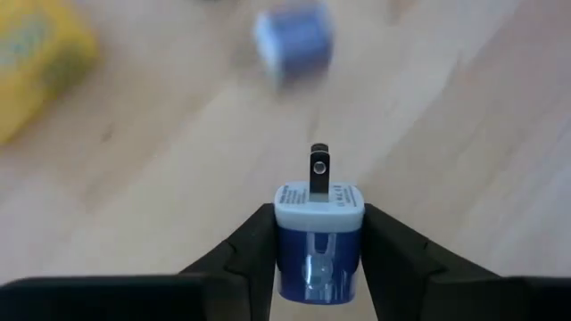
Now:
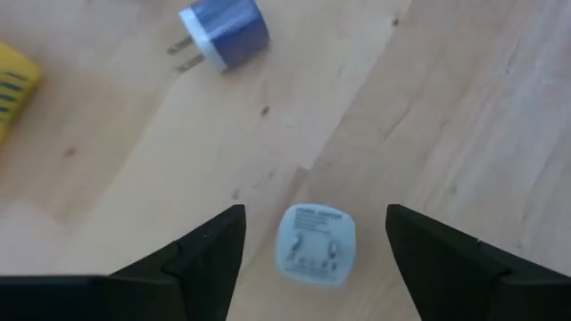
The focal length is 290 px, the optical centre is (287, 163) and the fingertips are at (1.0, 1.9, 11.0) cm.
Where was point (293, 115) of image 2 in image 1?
[339, 142]
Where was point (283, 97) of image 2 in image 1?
[332, 123]
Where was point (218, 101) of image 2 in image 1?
[268, 113]
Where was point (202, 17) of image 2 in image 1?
[278, 27]
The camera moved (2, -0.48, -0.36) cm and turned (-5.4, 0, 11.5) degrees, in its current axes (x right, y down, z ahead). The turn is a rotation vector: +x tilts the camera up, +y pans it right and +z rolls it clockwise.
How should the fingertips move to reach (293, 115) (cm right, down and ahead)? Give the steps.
Same point in image 1: (339, 142)
Lens distortion: small
With the camera's turn undone = (339, 142) rotated by (5.4, 0, -11.5) degrees = (332, 104)
Disparity in x = 332 − 293 = 39 px
Pixels from centre = 332 − 287 = 45 px
Depth = (focal length × move right − pixels from centre × move ahead) / disparity = (290 × 2 − 45 × (-0.36)) / 39 = (580 − (-16.2)) / 39 = 596.2 / 39 = 15.3 cm
Right of the camera = (x − centre x) × depth / focal length = (293 − 287) × 15.3 / 290 = 0.3 cm
Down from the camera = (y − centre y) × depth / focal length = (115 − 163) × 15.3 / 290 = -2.5 cm
Offset = (right, down, depth) − fingertips = (0.3, -2.5, 15.3) − (1.0, 1.9, 11.0) = (-0.7, -4.4, 4.3) cm
Is that point where the fingertips would close? no
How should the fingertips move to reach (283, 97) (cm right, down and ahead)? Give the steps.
Same point in image 1: (332, 123)
Lens distortion: small
With the camera's turn undone = (332, 123) rotated by (5.4, 0, -11.5) degrees = (321, 86)
Disparity in x = 321 − 283 = 38 px
Pixels from centre = 321 − 287 = 34 px
Depth = (focal length × move right − pixels from centre × move ahead) / disparity = (290 × 2 − 34 × (-0.36)) / 38 = (580 − (-12.24)) / 38 = 592.24 / 38 = 15.6 cm
Right of the camera = (x − centre x) × depth / focal length = (283 − 287) × 15.6 / 290 = -0.2 cm
Down from the camera = (y − centre y) × depth / focal length = (97 − 163) × 15.6 / 290 = -3.6 cm
Offset = (right, down, depth) − fingertips = (-0.2, -3.6, 15.6) − (1.0, 1.9, 11.0) = (-1.2, -5.5, 4.6) cm
Is that point where the fingertips would close? no
